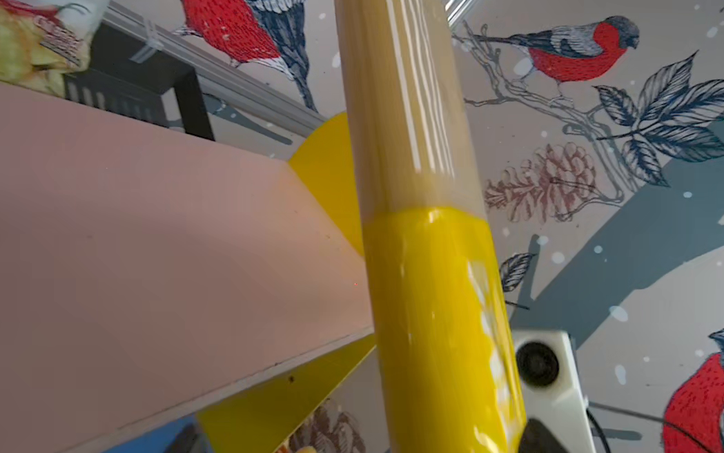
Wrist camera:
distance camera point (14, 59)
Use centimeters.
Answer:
30.2
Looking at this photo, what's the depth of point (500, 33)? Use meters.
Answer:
0.766
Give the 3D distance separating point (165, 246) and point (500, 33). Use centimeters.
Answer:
68.7
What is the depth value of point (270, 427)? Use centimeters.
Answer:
51.1
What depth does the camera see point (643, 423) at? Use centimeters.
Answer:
65.9
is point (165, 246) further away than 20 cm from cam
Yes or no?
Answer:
Yes
